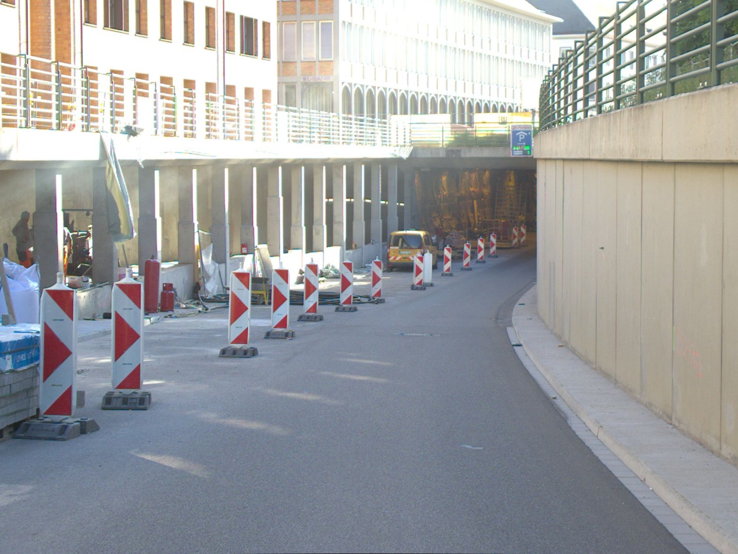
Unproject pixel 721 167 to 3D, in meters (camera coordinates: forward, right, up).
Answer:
(10.82, 2.41, 0.74)

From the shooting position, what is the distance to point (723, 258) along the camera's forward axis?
11192 millimetres

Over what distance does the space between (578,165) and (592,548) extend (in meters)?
16.7

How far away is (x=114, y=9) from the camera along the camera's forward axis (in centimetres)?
6628

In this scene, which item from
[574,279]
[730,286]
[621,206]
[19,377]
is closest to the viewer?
[730,286]

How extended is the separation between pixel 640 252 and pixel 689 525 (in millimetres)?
6881

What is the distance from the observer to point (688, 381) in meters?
12.6

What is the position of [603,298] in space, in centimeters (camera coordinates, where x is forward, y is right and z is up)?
(1949, 289, -26)

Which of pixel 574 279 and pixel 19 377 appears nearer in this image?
pixel 19 377

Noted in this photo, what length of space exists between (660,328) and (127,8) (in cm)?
5754

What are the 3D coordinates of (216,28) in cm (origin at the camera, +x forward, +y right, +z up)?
(7863, -761, 1227)

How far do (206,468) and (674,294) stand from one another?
4.52 meters

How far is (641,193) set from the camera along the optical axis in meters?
15.6

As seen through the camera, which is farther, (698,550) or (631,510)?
(631,510)

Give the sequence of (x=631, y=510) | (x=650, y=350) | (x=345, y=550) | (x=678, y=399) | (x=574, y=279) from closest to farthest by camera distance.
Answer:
1. (x=345, y=550)
2. (x=631, y=510)
3. (x=678, y=399)
4. (x=650, y=350)
5. (x=574, y=279)

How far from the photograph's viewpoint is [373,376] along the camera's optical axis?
1919 cm

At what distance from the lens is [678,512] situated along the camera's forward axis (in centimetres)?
933

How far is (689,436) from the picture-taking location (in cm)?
1231

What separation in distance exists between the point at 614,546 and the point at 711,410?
3.57 m

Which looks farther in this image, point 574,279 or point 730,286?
point 574,279

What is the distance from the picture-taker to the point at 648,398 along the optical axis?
15023mm

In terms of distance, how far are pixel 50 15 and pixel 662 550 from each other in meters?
55.4

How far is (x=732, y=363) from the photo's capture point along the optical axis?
10807mm
